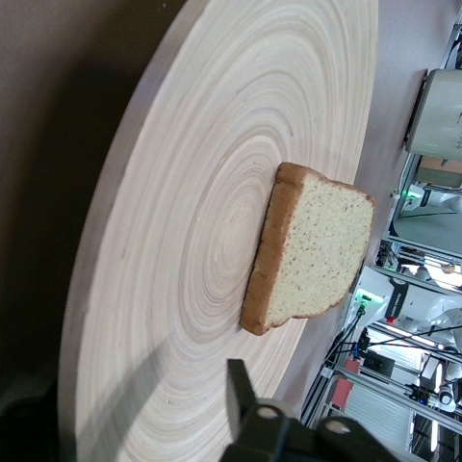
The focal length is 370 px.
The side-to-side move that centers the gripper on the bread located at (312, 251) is 4 in to the right.
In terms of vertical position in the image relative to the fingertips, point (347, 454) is further down.
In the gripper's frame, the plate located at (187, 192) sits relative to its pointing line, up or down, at 3 in up.
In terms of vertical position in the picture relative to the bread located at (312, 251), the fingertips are further down.
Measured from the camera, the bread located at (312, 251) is 11 in away.
